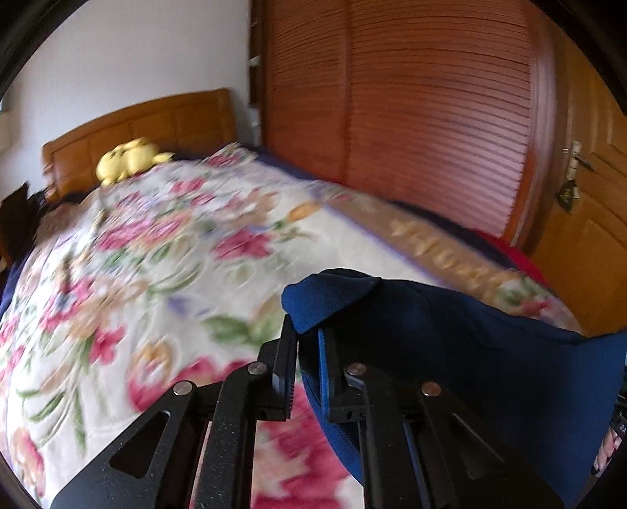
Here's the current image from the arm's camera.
am i right that the surface at (188, 418) is further from camera than the floral bedspread near (157, 255)
Answer: no
Do you think the surface at (283, 155) or the surface at (107, 266) is closer to the camera?
Answer: the surface at (107, 266)
For this photo, is the surface at (222, 128) or the surface at (178, 394) closer to the camera?
Answer: the surface at (178, 394)
Distance of the surface at (223, 360) from the lens? No need to be exact. Write numbers in words.
Answer: thirty-two centimetres
i need the depth for the surface at (452, 248)
No need to be exact. Write numbers in words.
Answer: forty-five centimetres
What's the distance between the surface at (223, 360) and the floral bedspread near (157, 255)? No need to be exact. Write numbers in words.
Answer: thirty-six centimetres
